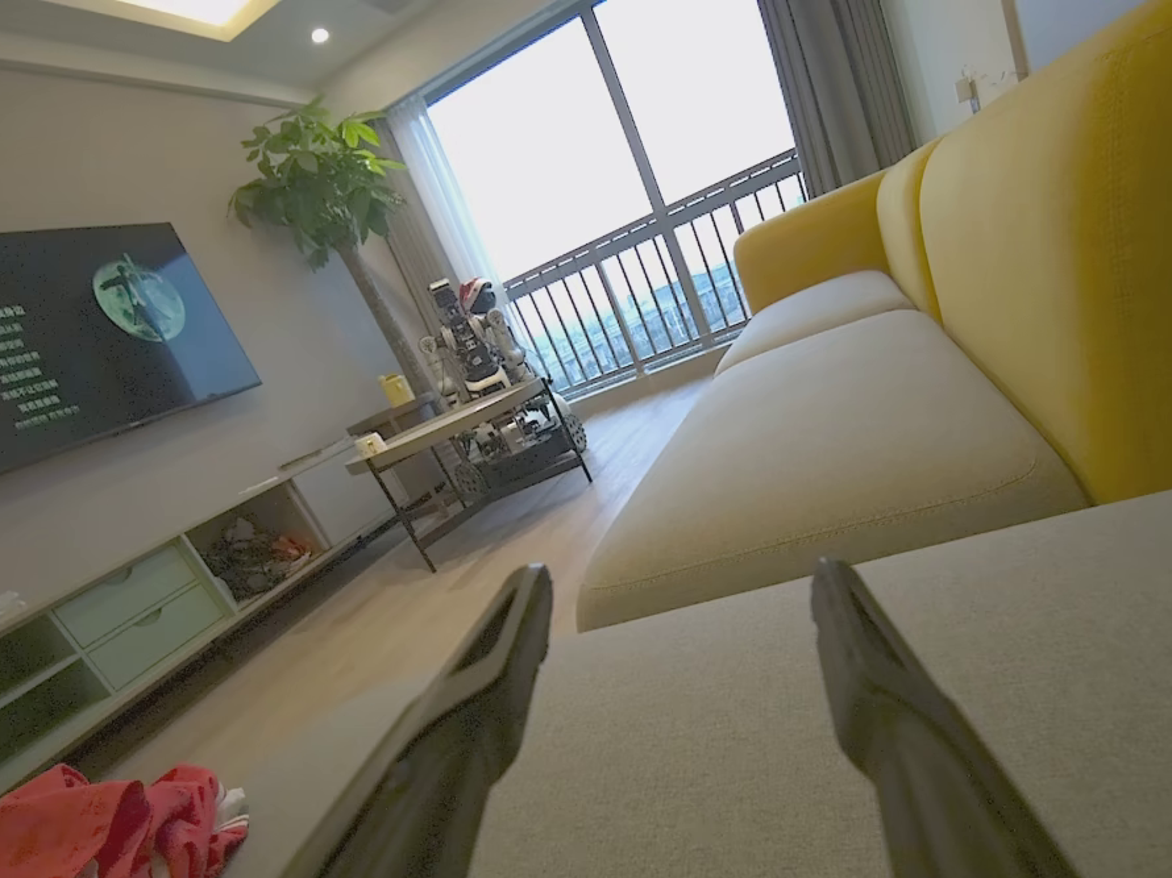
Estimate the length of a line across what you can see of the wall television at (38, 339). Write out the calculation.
Real size ≈ 69.7 cm
Endpoints: (1, 233), (76, 447)
Size in the image = √((76 - 1)² + (447 - 233)²) = 227 px
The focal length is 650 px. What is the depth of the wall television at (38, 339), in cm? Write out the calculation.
Distance = focal length × real size / size in the image = 650 × 69.7 / 227 = 199.6 cm
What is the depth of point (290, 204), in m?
2.777
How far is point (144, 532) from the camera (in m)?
2.088
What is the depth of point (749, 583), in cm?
69.6
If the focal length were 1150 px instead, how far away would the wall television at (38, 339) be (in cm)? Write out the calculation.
Distance = focal length × real size / size in the image = 1150 × 69.7 / 227 = 353.1 cm
